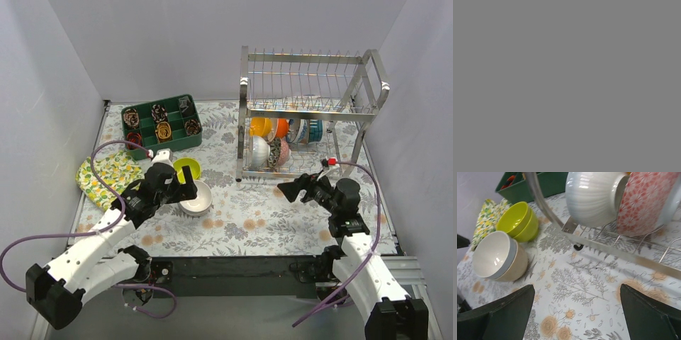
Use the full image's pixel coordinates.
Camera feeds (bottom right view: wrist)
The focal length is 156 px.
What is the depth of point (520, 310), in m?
0.115
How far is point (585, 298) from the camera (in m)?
0.294
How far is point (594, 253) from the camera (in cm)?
32.7
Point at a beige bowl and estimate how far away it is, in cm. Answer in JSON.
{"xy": [517, 264], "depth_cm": 36.3}
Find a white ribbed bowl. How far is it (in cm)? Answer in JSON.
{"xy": [596, 195], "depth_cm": 21.3}
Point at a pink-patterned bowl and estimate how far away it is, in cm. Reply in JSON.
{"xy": [645, 201], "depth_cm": 16.9}
